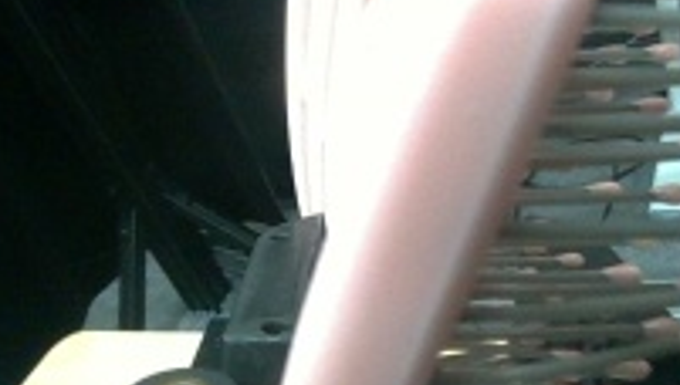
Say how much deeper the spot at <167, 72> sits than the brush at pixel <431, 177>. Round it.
1.3 m, approximately.
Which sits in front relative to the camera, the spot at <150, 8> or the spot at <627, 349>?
The closer one is the spot at <627, 349>.
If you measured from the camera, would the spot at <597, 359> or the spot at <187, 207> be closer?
The spot at <597, 359> is closer.
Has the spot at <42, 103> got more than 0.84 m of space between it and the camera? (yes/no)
Yes
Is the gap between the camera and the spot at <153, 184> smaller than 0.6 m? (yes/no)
No
